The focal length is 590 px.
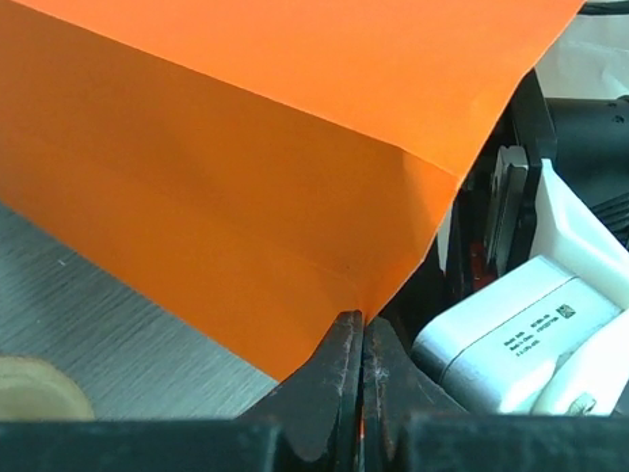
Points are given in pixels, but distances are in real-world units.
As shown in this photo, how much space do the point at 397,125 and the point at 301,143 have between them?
2.3cm

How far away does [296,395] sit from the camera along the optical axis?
0.294 feet

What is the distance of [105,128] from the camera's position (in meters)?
0.181

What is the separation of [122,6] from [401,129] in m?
0.093

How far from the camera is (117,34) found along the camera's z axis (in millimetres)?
158

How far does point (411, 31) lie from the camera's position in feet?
0.489

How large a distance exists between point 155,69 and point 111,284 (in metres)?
0.214

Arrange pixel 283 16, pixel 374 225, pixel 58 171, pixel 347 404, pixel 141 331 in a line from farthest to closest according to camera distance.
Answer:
1. pixel 141 331
2. pixel 58 171
3. pixel 283 16
4. pixel 374 225
5. pixel 347 404

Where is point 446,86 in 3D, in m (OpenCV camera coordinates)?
(0.030, -0.034, 0.133)

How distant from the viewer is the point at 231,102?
142 millimetres

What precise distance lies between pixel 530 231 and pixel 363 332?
0.054 m

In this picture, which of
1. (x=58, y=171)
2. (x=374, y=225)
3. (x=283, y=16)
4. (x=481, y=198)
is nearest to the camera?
(x=374, y=225)

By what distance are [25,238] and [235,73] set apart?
0.743ft

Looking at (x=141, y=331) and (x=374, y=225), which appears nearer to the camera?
(x=374, y=225)

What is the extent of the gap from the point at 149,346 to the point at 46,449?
32.5 centimetres

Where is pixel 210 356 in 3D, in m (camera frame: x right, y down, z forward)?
(-0.063, 0.074, 0.365)

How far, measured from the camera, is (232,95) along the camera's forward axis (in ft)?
0.461

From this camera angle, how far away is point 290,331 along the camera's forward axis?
172mm

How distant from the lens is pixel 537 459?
0.103 feet

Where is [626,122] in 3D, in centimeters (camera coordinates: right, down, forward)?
(9.4, -3.4, 16.9)

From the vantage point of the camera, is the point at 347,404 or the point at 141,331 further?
the point at 141,331

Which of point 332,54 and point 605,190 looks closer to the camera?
point 332,54

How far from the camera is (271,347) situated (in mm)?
183
